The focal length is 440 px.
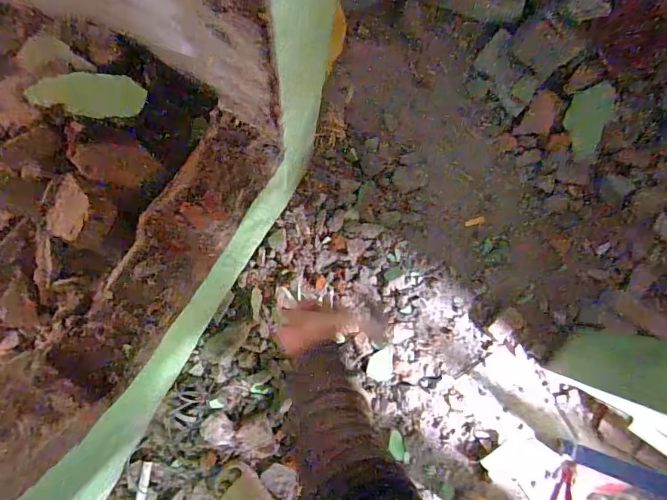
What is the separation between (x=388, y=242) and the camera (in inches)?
51.14

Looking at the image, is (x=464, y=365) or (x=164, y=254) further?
(x=464, y=365)

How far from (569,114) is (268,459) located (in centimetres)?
130.4

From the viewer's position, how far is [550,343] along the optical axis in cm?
129.2

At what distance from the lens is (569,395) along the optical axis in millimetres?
1363

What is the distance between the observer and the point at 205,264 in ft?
2.322

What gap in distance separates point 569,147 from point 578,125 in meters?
0.067

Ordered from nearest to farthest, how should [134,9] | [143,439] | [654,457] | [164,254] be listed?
[164,254], [134,9], [143,439], [654,457]

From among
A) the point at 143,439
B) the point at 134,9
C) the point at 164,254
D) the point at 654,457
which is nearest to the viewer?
the point at 164,254

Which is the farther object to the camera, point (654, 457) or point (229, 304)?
point (654, 457)

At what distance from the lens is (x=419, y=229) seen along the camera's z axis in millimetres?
1315

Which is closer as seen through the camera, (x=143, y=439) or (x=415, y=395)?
(x=143, y=439)

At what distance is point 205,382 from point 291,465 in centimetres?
33.2

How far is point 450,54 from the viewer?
125.2 centimetres

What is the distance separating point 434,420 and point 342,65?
106.4 centimetres

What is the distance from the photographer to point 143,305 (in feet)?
2.248

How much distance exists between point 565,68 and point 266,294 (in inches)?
41.77

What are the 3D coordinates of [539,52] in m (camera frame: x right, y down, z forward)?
(0.592, -0.568, 1.283)

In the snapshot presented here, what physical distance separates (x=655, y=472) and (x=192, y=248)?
4.786 ft

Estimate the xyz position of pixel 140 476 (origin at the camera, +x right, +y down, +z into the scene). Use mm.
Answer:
(-517, 608, 1182)

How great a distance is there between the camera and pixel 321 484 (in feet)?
3.992

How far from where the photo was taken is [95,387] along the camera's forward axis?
0.641 meters

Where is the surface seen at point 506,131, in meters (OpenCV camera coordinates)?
(0.520, -0.355, 1.338)
